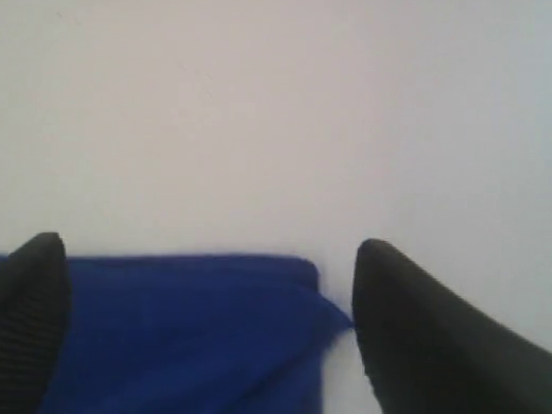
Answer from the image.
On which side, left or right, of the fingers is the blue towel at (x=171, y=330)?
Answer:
Left
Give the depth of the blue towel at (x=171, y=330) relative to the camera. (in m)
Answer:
0.291 metres
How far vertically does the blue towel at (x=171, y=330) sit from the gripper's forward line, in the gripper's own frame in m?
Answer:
Down by 0.130 metres
